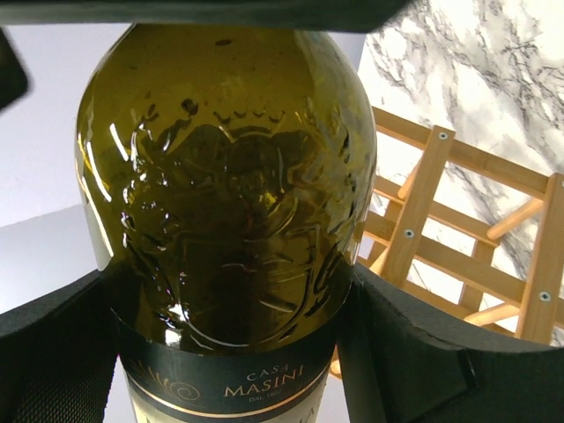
Looking through the camera, the spot at pixel (198, 334) is about 83 millimetres away.
Looking through the camera, the spot at pixel (101, 397) is about 104 millimetres away.
Looking through the camera, the spot at pixel (2, 179) is about 640 millimetres away.
Looking through the camera, the spot at pixel (152, 249) is about 76 millimetres away.
Looking through the camera, the spot at pixel (232, 318) is about 82 millimetres away.
Looking through the camera, the spot at pixel (402, 284) is about 295 millimetres away.
A string stretched from the spot at pixel (101, 397) to the spot at pixel (402, 284) would measure 237 millimetres.
From where the picture was taken, the spot at pixel (466, 328) is about 83 millimetres away.
